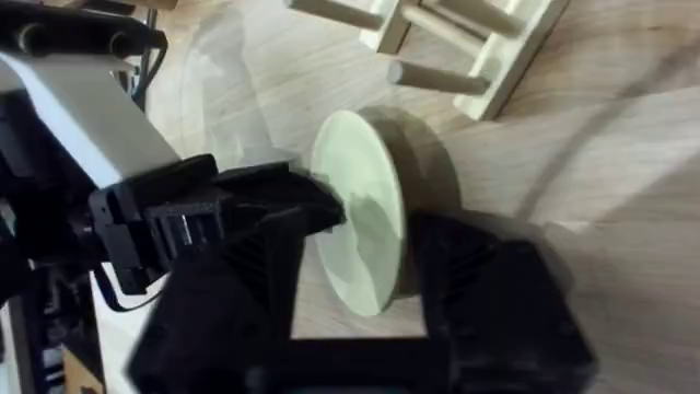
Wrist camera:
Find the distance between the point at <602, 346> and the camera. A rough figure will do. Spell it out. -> Sixteen centimetres
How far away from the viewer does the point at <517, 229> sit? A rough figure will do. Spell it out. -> Eighteen centimetres
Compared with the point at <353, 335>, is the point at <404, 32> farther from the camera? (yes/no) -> No
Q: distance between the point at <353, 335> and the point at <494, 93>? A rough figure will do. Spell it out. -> Eighteen centimetres
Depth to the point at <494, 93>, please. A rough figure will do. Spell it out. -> Seventeen centimetres
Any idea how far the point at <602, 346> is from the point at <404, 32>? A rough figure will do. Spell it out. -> Seventeen centimetres
